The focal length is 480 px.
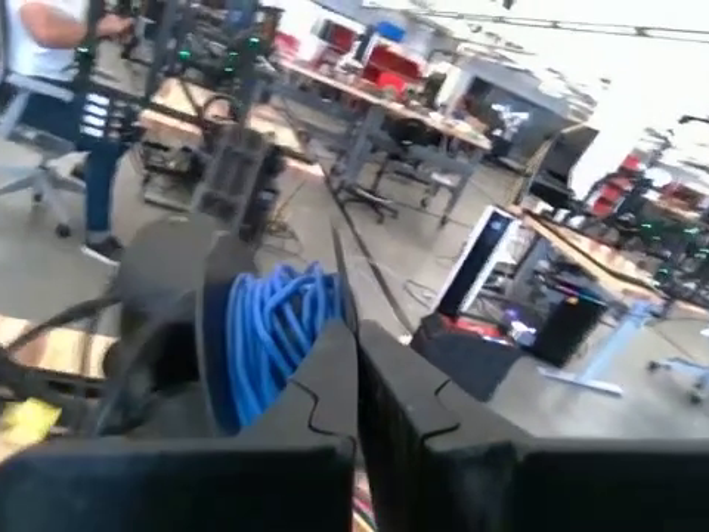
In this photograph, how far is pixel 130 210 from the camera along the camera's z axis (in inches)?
112.95

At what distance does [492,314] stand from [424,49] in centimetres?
316.1

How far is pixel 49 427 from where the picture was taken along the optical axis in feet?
1.813

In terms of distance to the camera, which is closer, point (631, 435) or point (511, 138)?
point (631, 435)

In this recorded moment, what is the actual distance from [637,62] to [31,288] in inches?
200.20

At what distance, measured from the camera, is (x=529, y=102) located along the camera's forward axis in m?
5.008

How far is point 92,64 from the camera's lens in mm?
1891

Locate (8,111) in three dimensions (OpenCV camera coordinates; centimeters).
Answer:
(-162.1, -72.4, 204.7)

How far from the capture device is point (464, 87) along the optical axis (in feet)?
16.929

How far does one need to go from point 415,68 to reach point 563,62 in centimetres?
143.5

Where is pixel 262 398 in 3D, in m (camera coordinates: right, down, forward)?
(-0.024, 0.034, 0.119)

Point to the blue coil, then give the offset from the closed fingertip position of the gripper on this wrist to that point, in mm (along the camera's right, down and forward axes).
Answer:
(268,339), offset (-22, 1, 10)

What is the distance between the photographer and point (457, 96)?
204.28 inches

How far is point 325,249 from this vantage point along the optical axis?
3.633 meters

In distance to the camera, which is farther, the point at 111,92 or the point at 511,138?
the point at 511,138

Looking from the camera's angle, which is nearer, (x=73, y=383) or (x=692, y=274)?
(x=73, y=383)

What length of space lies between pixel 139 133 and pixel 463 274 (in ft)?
5.678

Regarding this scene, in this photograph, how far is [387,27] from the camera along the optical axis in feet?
16.580
